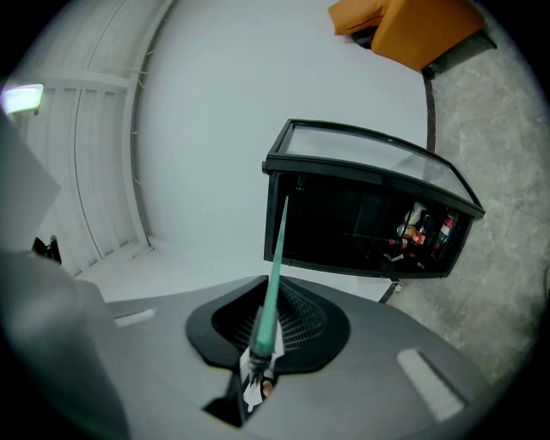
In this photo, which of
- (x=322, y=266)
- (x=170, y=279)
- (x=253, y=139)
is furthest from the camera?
(x=170, y=279)

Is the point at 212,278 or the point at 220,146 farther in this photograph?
the point at 212,278

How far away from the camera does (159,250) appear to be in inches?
49.57

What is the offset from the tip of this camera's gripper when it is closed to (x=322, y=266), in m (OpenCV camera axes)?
(0.195, 0.142, 0.370)

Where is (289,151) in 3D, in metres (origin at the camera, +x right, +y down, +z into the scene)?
(0.050, -0.230, 0.425)

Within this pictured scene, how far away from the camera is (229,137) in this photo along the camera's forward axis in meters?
0.72

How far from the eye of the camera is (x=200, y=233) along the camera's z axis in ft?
3.39

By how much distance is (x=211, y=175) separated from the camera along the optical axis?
834 mm

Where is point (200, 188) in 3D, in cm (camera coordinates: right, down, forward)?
(-55.9, -21.6, 88.8)

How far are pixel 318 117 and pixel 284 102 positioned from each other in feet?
0.68

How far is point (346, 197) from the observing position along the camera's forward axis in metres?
0.64

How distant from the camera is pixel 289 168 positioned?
0.35m

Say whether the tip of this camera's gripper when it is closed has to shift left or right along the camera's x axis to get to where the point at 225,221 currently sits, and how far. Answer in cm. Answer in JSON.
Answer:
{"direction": "left", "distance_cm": 36.1}

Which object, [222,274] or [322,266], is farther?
[222,274]

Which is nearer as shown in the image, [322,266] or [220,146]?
[322,266]

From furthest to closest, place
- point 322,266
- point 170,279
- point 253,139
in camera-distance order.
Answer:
1. point 170,279
2. point 253,139
3. point 322,266

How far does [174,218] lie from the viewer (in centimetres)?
106.8

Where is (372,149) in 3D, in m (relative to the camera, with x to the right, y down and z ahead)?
(0.463, -0.321, 0.491)

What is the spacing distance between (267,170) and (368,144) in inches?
20.82

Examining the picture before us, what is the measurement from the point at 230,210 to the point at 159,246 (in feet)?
4.02

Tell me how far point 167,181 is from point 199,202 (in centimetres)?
42.9

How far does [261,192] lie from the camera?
31.40 inches

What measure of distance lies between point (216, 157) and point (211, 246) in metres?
0.72

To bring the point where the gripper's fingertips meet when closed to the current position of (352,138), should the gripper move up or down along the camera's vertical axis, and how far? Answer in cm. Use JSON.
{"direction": "up", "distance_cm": 42.9}

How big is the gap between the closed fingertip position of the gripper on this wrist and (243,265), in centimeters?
101.9

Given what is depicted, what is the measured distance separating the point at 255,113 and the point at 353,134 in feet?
1.81

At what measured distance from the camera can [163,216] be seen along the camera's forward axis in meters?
1.10
